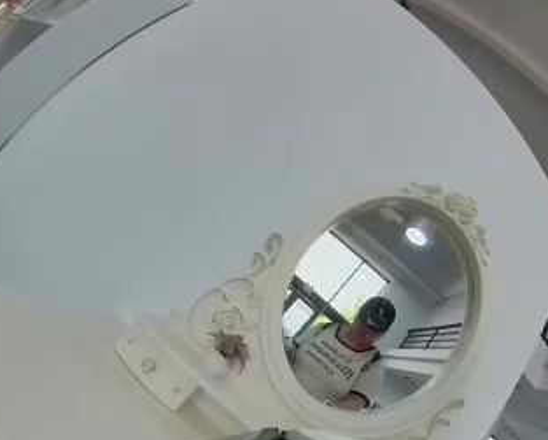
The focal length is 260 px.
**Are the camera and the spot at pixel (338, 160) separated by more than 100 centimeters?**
No

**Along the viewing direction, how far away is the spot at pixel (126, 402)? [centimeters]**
29.6 centimeters

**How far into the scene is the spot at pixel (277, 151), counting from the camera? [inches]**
28.8 inches

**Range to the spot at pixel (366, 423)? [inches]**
16.5 inches

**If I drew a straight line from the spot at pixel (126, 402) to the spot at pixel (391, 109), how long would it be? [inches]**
39.8 inches

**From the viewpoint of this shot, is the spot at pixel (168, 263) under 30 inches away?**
Yes

